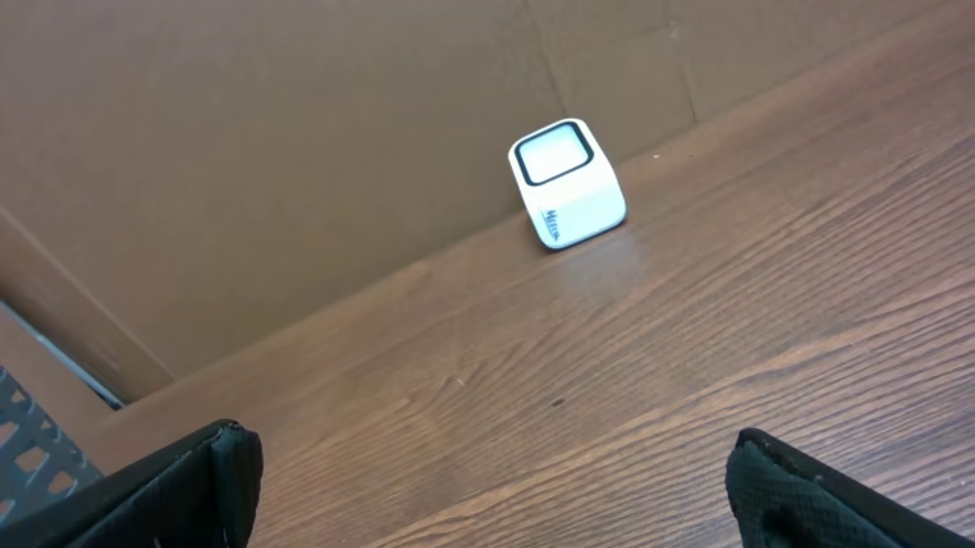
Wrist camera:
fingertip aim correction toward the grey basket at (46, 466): 24.2 centimeters left / 13.8 centimeters down.
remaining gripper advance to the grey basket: 12.2 centimeters.
